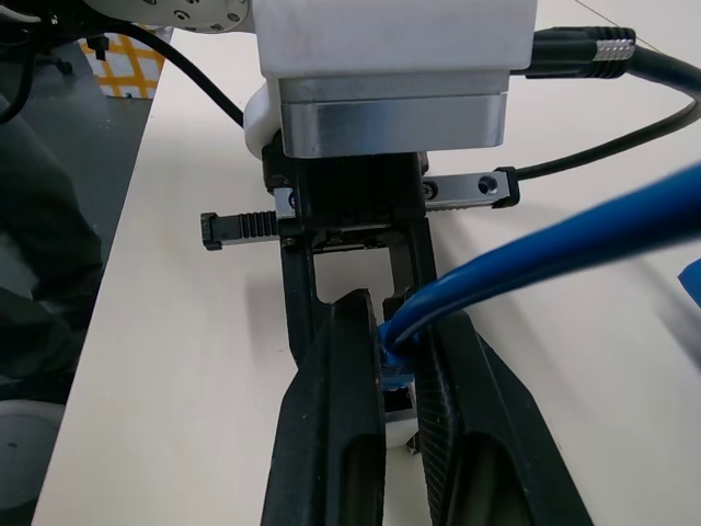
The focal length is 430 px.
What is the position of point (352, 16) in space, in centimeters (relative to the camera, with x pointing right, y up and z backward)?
(0.1, 4.0, -6.8)

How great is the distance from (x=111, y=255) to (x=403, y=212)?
5.86 inches

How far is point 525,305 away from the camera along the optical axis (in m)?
0.176

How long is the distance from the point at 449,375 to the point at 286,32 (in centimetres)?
6.0

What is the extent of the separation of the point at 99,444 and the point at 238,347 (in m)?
0.055

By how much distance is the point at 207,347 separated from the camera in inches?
6.59

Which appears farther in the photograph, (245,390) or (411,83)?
(245,390)

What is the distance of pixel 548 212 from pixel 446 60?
15.8 centimetres

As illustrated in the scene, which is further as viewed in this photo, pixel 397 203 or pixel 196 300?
pixel 196 300

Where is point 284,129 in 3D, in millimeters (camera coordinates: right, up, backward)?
(-12, 27, -85)

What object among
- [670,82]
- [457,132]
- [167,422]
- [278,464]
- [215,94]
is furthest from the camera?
[215,94]

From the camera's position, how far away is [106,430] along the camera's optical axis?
0.148 m

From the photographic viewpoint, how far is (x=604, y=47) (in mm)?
92

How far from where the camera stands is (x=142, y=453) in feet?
0.468

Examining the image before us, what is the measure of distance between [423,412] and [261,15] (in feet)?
0.231

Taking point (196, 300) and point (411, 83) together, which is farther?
point (196, 300)

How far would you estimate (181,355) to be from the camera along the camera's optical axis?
166 millimetres

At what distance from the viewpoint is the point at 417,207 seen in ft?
0.404

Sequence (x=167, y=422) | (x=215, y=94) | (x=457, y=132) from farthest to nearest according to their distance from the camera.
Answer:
(x=215, y=94)
(x=167, y=422)
(x=457, y=132)

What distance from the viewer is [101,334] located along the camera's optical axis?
6.81 inches

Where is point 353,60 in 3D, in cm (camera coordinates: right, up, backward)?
(0.1, 3.4, -7.1)

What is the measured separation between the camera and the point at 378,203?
0.122 m
